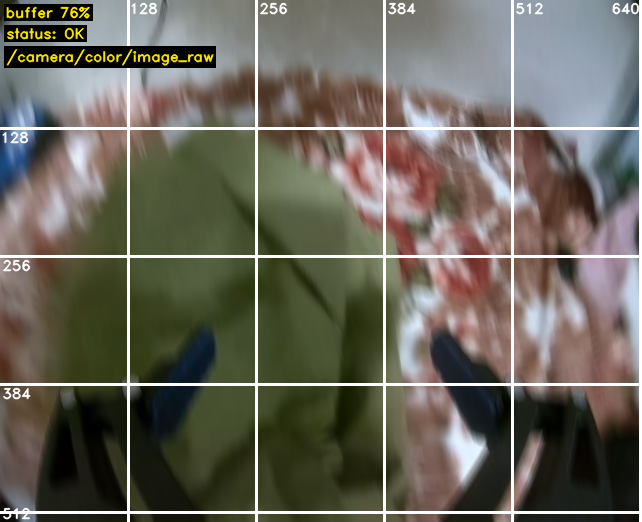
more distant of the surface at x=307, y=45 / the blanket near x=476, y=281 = The surface at x=307, y=45
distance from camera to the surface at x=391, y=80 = 0.47 metres
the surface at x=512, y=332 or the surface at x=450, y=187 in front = The surface at x=512, y=332
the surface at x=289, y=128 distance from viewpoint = 0.41 metres
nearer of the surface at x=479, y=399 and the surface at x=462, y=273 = The surface at x=479, y=399
